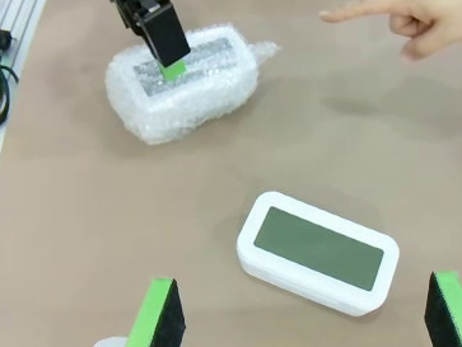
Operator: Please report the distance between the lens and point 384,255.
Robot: about 382 mm
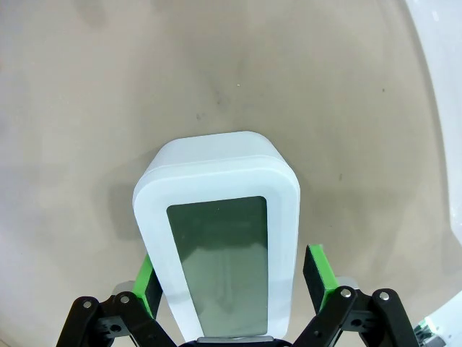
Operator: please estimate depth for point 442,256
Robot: about 212 mm
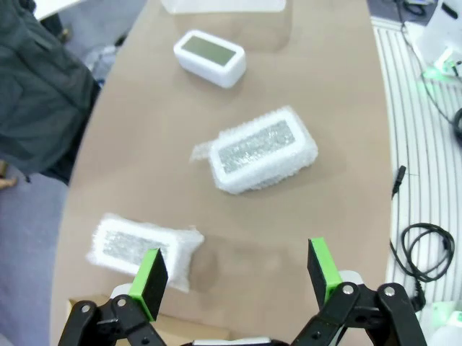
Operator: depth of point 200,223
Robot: about 408 mm
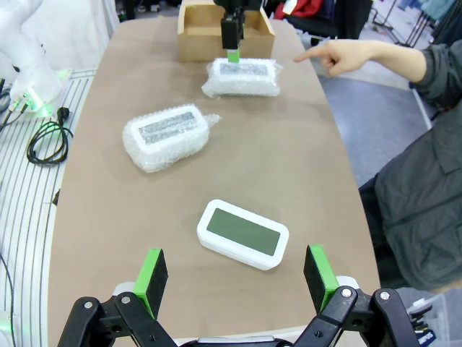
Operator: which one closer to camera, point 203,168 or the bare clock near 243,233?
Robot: the bare clock near 243,233
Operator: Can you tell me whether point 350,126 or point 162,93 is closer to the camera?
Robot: point 162,93
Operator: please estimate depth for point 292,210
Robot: about 465 mm
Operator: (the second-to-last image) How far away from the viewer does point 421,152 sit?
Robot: about 513 mm
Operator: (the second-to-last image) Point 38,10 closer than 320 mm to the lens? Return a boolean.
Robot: false
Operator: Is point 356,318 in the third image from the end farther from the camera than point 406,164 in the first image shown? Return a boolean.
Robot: false
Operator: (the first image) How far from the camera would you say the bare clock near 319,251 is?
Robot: about 387 mm
